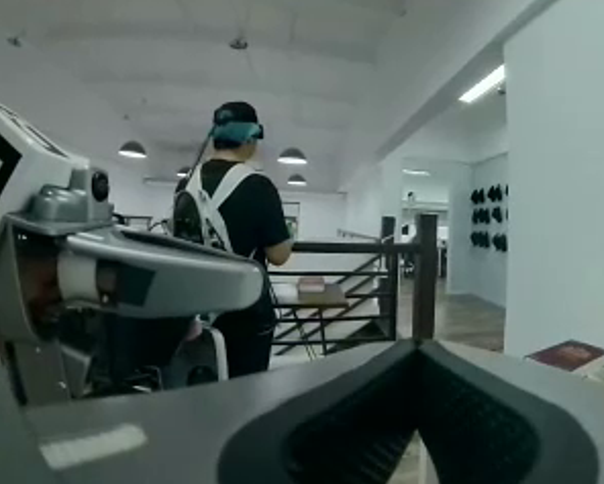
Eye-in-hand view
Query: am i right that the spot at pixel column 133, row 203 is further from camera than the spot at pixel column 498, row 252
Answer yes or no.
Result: Yes.
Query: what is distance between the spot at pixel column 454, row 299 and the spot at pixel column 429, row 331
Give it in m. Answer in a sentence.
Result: The distance of the spot at pixel column 454, row 299 from the spot at pixel column 429, row 331 is about 2.22 m.
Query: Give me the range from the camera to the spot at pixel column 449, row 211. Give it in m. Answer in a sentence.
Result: The z-distance from the camera to the spot at pixel column 449, row 211 is 4.28 m.
